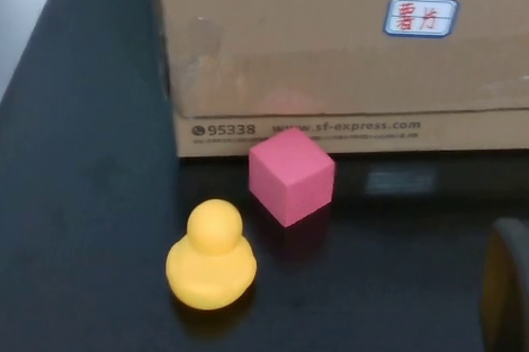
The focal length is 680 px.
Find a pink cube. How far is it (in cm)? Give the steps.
Pixel: (292, 176)
Opposite edges: (270, 137), (313, 213)
Size in the image = √((313 − 270)² + (213 − 137)²) = 87 px
Actual size ≈ 5.0 cm
Distance = focal length × actual size ÷ size in the image = 680 × 5.0 ÷ 87 = 39.1 cm
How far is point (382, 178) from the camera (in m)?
0.42
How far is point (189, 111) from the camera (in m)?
0.40
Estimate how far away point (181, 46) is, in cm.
36.9
